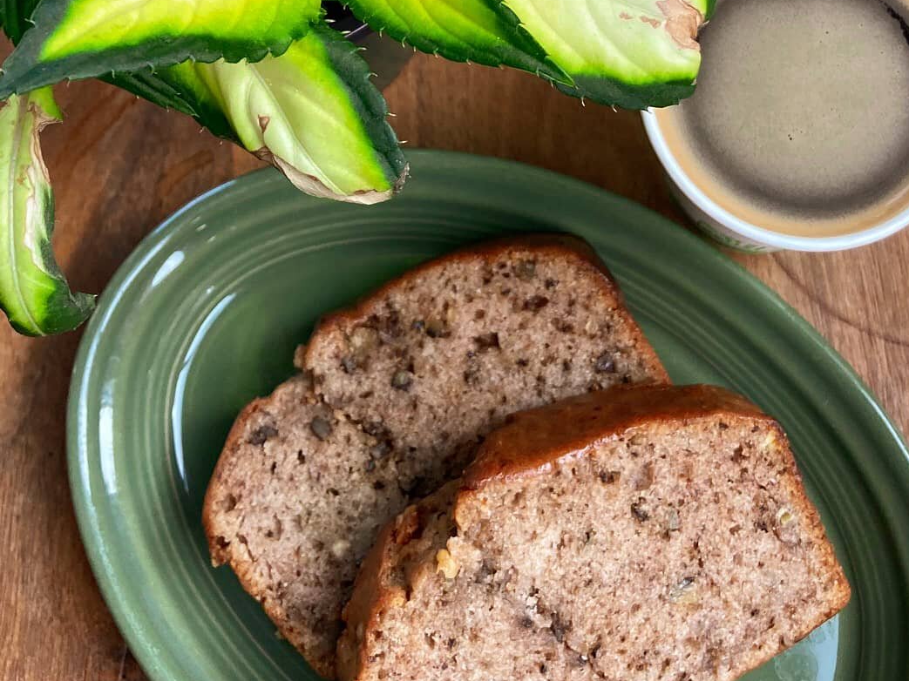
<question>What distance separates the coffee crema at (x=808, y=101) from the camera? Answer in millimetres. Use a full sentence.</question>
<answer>The coffee crema at (x=808, y=101) has a depth from the camera of 479 mm.</answer>
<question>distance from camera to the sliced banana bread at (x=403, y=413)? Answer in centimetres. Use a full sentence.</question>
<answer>The sliced banana bread at (x=403, y=413) lies at roughly 50.1 cm from the camera.</answer>
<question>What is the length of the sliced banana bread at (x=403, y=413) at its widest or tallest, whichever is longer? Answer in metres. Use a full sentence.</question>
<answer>At full length, the sliced banana bread at (x=403, y=413) measures close to 0.132 m.</answer>
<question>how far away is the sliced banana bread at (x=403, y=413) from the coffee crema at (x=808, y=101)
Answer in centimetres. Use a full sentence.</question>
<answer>Going straight from the coffee crema at (x=808, y=101) to the sliced banana bread at (x=403, y=413) covers 13.7 cm.</answer>
